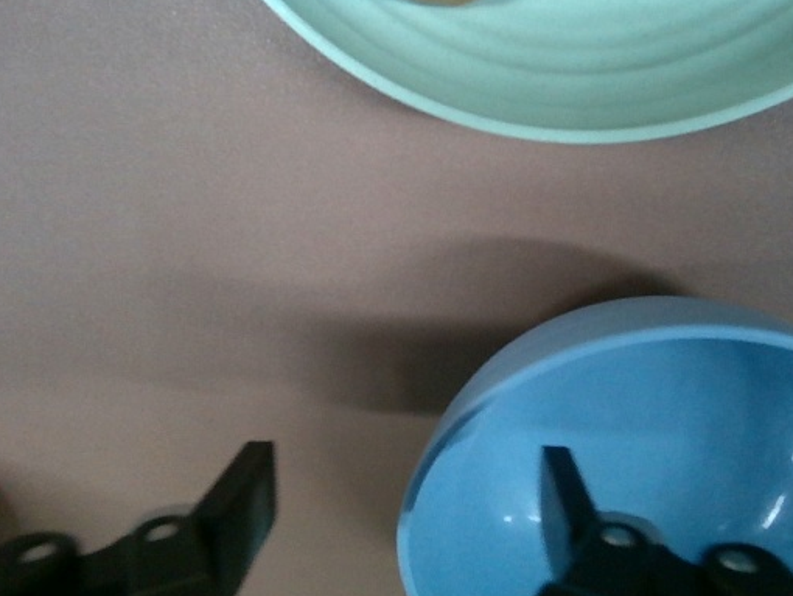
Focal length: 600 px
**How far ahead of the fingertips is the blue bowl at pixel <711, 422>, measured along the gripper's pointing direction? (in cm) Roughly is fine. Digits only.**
3

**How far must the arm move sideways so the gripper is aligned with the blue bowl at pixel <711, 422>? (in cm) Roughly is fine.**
right 9

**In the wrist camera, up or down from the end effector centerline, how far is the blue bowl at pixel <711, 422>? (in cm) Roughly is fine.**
up 1

